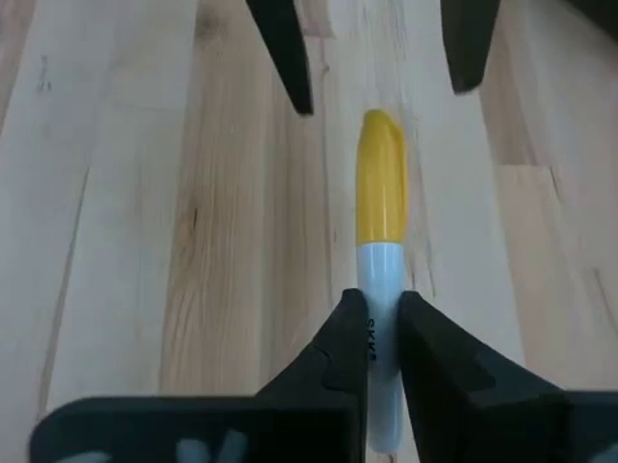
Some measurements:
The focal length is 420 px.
Prompt: Please identify which of the spot at pixel [52, 98] and the spot at pixel [469, 66] is nearest the camera.
Response: The spot at pixel [469, 66].

Prompt: Please identify which of the spot at pixel [102, 413] and the spot at pixel [397, 193] is nearest the camera.
Response: The spot at pixel [102, 413].

Prompt: Please identify which of the spot at pixel [296, 97] and the spot at pixel [281, 144] is nearest the camera.
Response: The spot at pixel [296, 97].

Prompt: Straight-line distance, the spot at pixel [397, 193] to the spot at pixel [52, 98]?
Response: About 20.8 cm.

Prompt: Need depth of the spot at pixel [438, 161] from the camera.
Response: About 23.7 cm.

Prompt: Any idea how far the spot at pixel [102, 413] is from the spot at pixel [438, 161]?
Response: About 22.7 cm.

